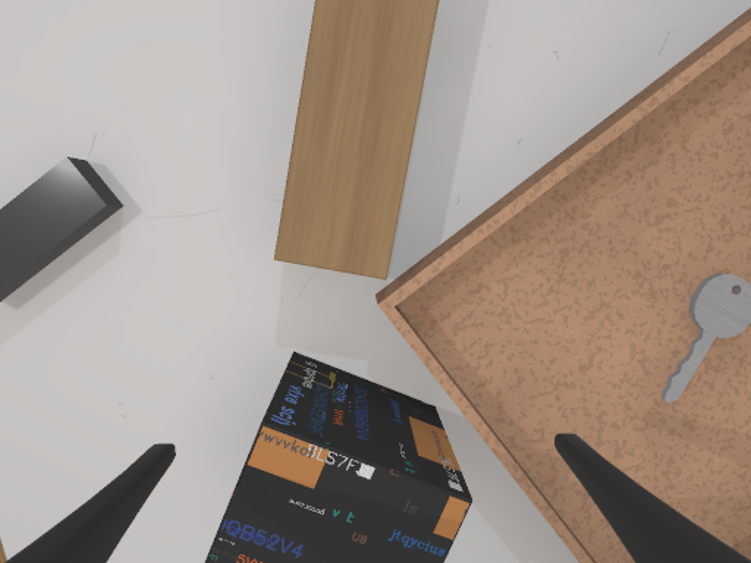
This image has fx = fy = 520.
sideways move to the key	right: 5.6 inches
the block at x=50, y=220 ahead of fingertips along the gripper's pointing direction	2.4 inches
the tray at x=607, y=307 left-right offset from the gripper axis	right: 3.9 inches
